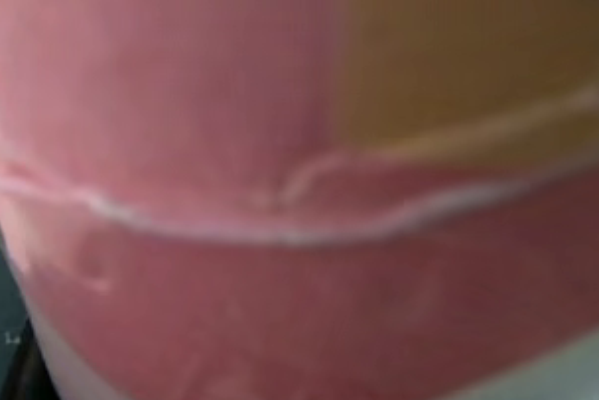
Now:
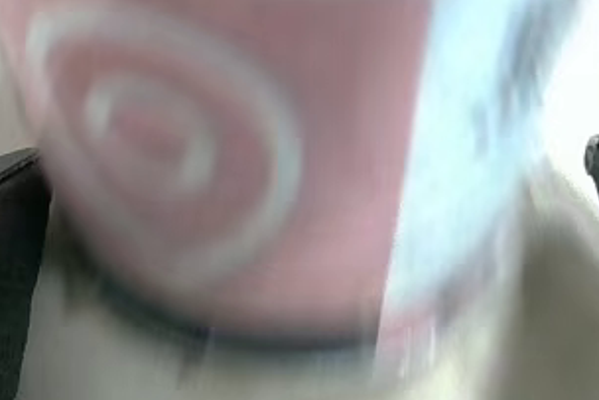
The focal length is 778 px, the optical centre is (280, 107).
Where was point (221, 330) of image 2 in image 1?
out of view
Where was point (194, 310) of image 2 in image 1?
out of view
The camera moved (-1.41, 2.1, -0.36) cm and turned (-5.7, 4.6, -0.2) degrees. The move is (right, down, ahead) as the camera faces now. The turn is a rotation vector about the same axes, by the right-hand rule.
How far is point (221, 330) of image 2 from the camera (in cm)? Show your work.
In image 1: out of view, so can't triangulate
Estimated depth: about 8.5 cm
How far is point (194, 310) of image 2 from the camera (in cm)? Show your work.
In image 1: out of view, so can't triangulate
Estimated depth: about 8.5 cm
